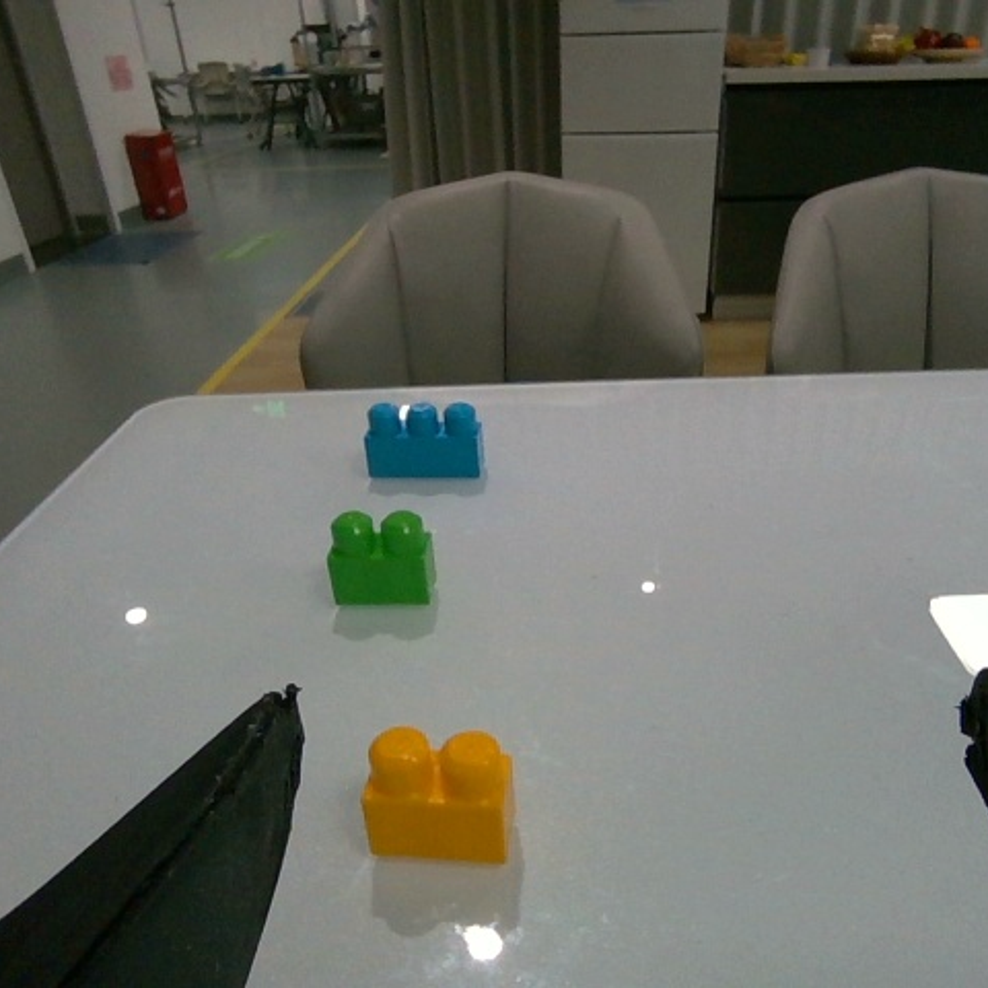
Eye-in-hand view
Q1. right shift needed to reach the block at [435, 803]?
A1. Nope

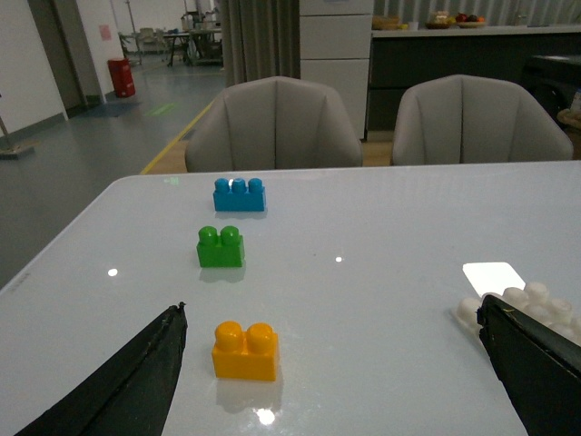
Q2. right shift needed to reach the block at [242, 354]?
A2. Nope

